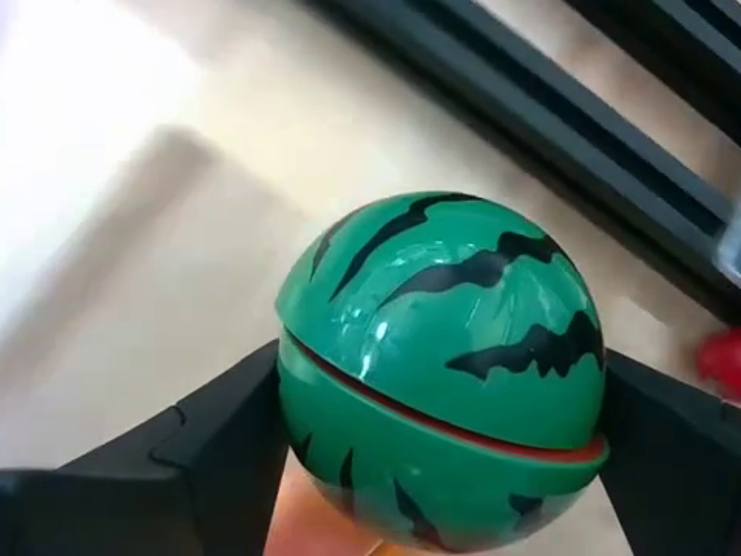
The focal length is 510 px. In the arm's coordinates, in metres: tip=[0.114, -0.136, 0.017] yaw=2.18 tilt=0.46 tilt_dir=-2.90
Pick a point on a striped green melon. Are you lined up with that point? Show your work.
Striped green melon: pixel (440, 372)
Where the gripper would land: (447, 361)
Offset right in the picture ≈ -0.010 m
Offset up in the picture ≈ 0.002 m
Picture right, in the arm's axes = (cos(yaw), sin(yaw)) = (cos(2.18), sin(2.18)) = (-0.572, 0.820)
Picture up, in the arm's axes = (-sin(yaw), cos(yaw)) = (-0.820, -0.572)
Move = offset right * picture right + offset up * picture up = -0.010 * (-0.572, 0.820) + 0.002 * (-0.820, -0.572) = (0.004, -0.009) m
Goal = tip + move = (0.114, -0.136) + (0.004, -0.009) = (0.118, -0.145) m
Length of the move = sqrt(0.004^2 + (-0.009)^2) = 0.010 m
Lined up (within 0.02 m)? 0.010 < 0.02, so yes
